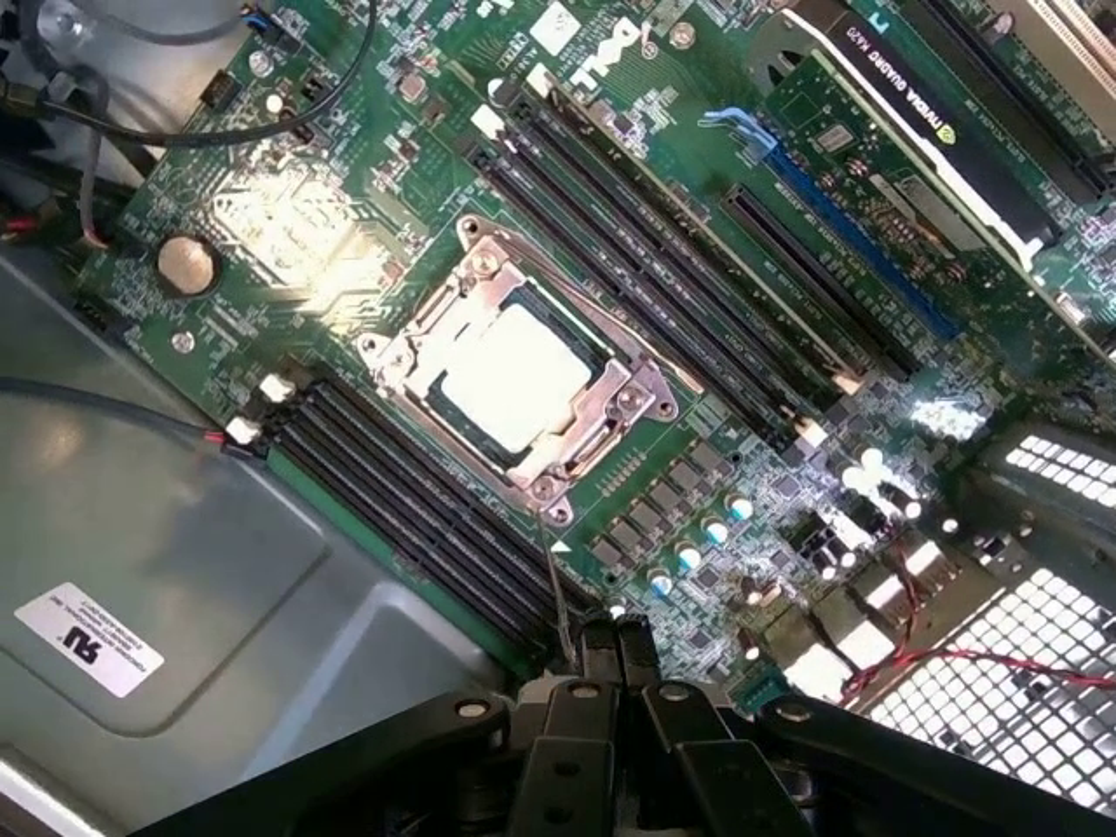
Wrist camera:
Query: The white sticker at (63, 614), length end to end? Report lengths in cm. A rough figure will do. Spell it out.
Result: three centimetres
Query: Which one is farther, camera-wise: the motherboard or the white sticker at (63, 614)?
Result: the motherboard
